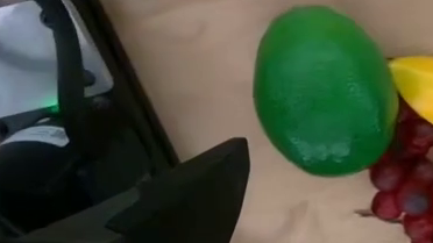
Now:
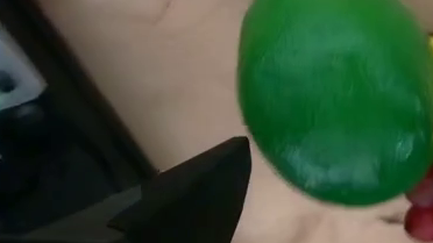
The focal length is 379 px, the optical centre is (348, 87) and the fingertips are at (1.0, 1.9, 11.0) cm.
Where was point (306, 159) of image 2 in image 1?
[300, 140]
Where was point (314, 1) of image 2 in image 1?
[308, 30]
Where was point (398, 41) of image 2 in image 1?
[362, 58]
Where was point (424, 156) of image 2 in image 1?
[380, 139]
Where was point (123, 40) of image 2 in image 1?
[166, 55]
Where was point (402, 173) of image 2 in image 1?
[365, 150]
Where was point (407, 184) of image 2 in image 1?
[369, 159]
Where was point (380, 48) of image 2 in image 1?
[349, 62]
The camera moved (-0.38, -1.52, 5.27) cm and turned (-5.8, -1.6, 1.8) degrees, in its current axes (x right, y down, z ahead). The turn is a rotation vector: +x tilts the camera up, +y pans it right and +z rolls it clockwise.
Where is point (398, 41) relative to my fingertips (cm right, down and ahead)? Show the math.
In image 1: (362, 58)
Lens distortion: small
With the camera's turn undone = (362, 58) rotated by (5.8, 1.6, -1.8) degrees = (371, 18)
Parallax in x = 371 - 398 = -27 px
Pixels from centre = 371 - 348 = 23 px
Depth = (focal length * move right - pixels from centre * move ahead) / parallax = (379 * (-0.38) - 23 * 5.27) / (-27) = (-144.02 - 121.21) / (-27) = -265.23 / (-27) = 9.8 cm
Right of the camera = (x - centre x) * depth / focal length = (398 - 348) * 9.8 / 379 = 1.3 cm
Down from the camera = (y - centre y) * depth / focal length = (41 - 87) * 9.8 / 379 = -1.2 cm
From the fingertips = (right, down, depth) - fingertips = (1.3, -1.2, 9.8) - (1.0, 1.9, 11.0) = (0.3, -3.1, -1.2) cm
Would the fingertips close on that exact spot? no
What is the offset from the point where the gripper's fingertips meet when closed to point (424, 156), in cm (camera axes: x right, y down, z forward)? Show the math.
In image 1: (380, 139)
Lens distortion: small
With the camera's turn undone = (380, 139) rotated by (5.8, 1.6, -1.8) degrees = (391, 99)
Parallax in y = 99 - 156 = -57 px
Pixels from centre = 99 - 87 = 12 px
Depth = (focal length * move down - pixels from centre * move ahead) / parallax = (379 * (-1.52) - 12 * 5.27) / (-57) = (-576.08 - 63.24) / (-57) = -639.32 / (-57) = 11.2 cm
Right of the camera = (x - centre x) * depth / focal length = (424 - 348) * 11.2 / 379 = 2.2 cm
Down from the camera = (y - centre y) * depth / focal length = (156 - 87) * 11.2 / 379 = 2.0 cm
From the fingertips = (right, down, depth) - fingertips = (2.2, 2.0, 11.2) - (1.0, 1.9, 11.0) = (1.2, 0.1, 0.2) cm
Would the fingertips close on that exact spot? yes
